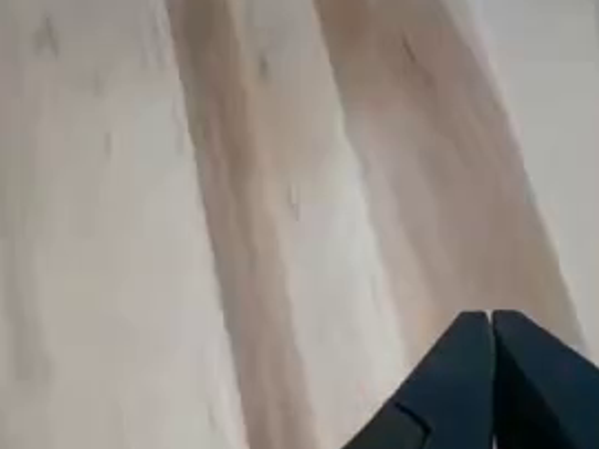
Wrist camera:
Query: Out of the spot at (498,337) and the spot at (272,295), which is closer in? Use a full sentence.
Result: Of the two, the spot at (498,337) and the spot at (272,295), the one nearest the camera is the spot at (498,337).
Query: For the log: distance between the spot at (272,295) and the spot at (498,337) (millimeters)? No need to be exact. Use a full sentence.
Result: The distance separating the spot at (272,295) and the spot at (498,337) is roughly 107 millimetres.
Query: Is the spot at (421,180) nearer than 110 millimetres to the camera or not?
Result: No.
